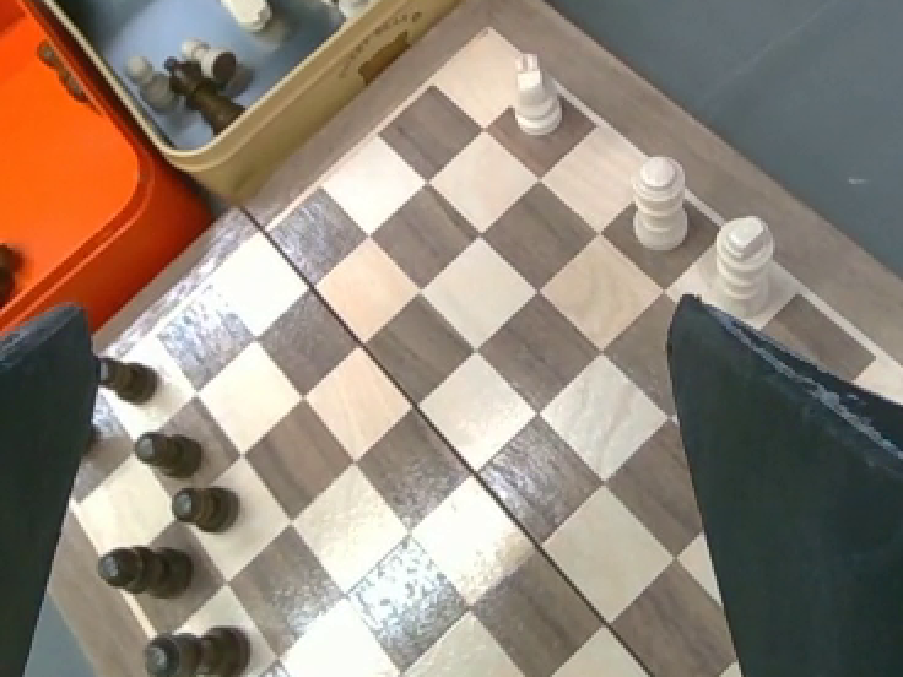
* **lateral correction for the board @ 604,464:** right
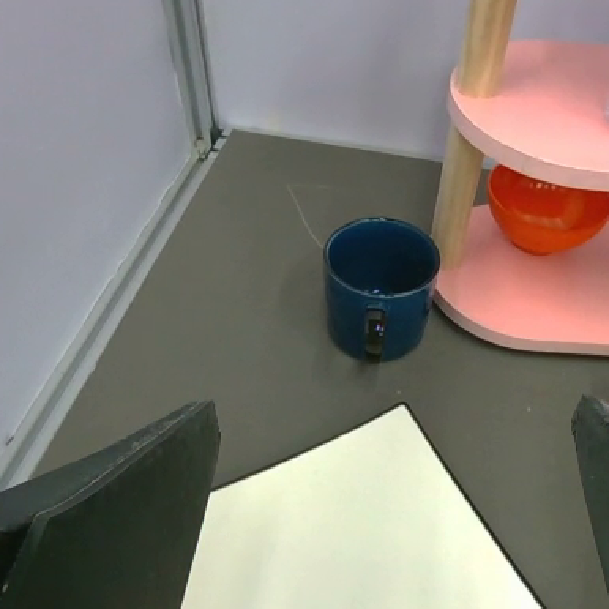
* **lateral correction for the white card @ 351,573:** left
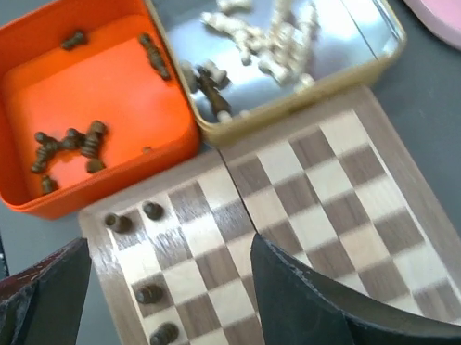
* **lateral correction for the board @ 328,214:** right
